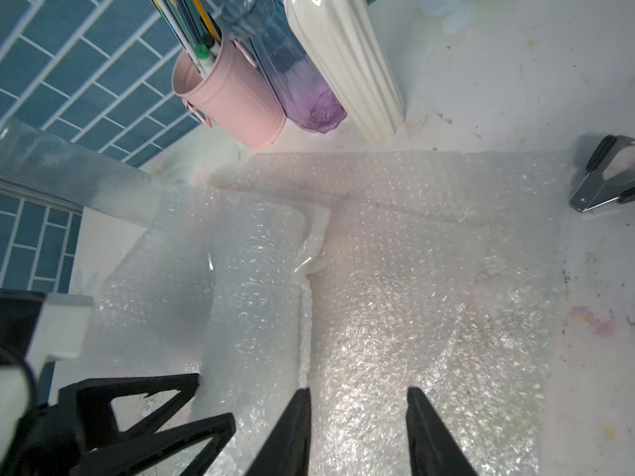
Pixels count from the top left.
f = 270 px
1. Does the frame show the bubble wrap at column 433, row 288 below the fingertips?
No.
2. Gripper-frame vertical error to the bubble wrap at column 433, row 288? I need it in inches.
Move 2.3 inches down.
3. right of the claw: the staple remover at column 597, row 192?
yes
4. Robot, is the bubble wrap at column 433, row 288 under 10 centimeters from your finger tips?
no
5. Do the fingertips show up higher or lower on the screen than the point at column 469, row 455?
In the image, the fingertips appear higher than the point at column 469, row 455.
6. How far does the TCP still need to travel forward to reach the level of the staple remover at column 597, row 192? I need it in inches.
5.7 inches or so.
